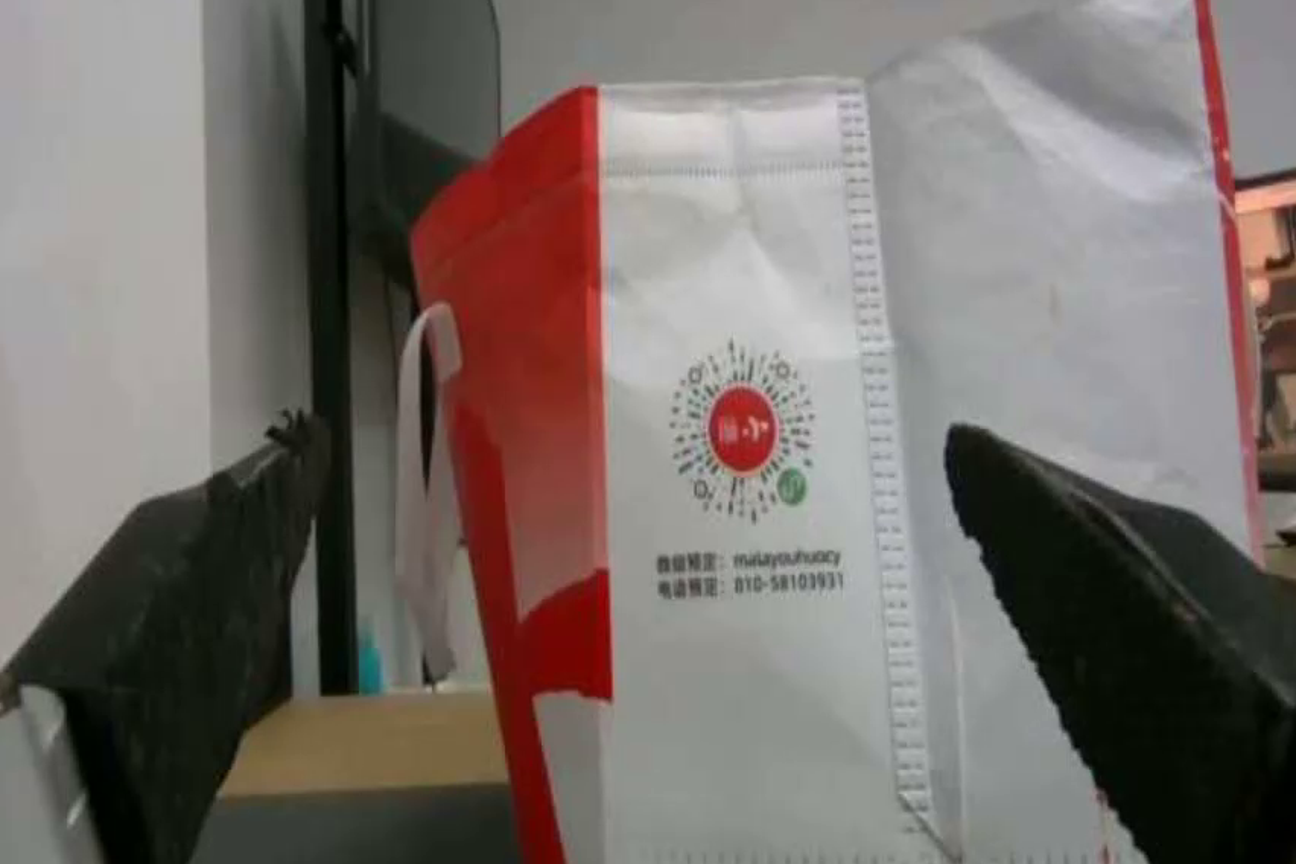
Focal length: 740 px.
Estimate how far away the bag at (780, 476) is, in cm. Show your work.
Real size ≈ 30.1 cm
Edge pixels: (403, 476), (1254, 476)
Size in pixels = 1254 - 403 = 851 px
Depth = focal length · real size / size in pixels = 740 · 30.1 / 851 = 26.2 cm
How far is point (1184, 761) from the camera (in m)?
0.078
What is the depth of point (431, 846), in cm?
49.3
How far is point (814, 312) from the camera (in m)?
0.248
